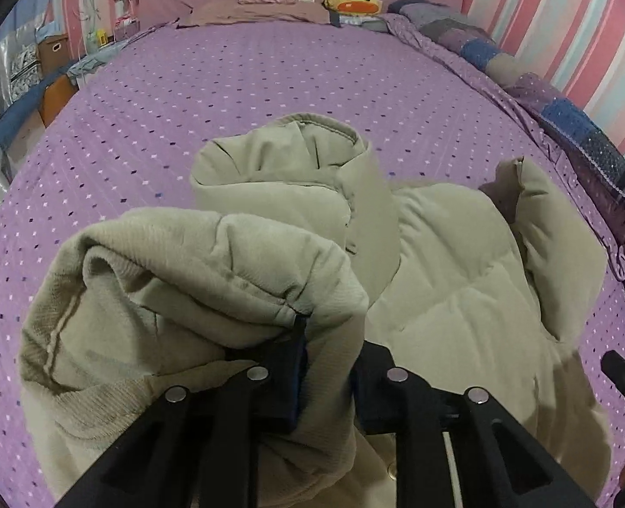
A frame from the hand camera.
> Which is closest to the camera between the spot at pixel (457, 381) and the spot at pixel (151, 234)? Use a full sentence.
Of the spot at pixel (457, 381) and the spot at pixel (151, 234), the shallower in depth is the spot at pixel (151, 234).
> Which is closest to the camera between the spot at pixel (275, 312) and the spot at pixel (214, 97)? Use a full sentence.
Of the spot at pixel (275, 312) and the spot at pixel (214, 97), the shallower in depth is the spot at pixel (275, 312).
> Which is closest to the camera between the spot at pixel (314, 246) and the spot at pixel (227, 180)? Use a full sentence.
Of the spot at pixel (314, 246) and the spot at pixel (227, 180), the shallower in depth is the spot at pixel (314, 246).
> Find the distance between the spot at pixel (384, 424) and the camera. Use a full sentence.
The distance between the lens and the spot at pixel (384, 424) is 0.061 meters.
